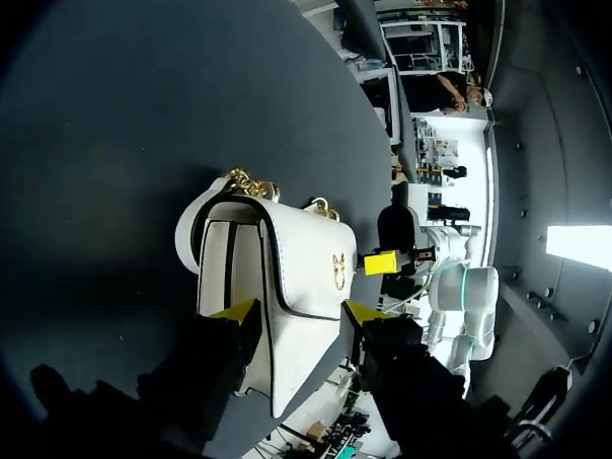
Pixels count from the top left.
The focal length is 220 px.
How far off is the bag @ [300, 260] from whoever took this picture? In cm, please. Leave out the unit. 11.8
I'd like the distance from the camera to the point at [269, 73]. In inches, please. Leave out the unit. 7.0
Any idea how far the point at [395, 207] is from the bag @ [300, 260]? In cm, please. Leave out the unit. 26.4
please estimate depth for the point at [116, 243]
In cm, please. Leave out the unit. 8.9
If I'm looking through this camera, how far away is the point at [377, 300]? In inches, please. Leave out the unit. 30.5
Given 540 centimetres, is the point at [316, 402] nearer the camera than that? yes
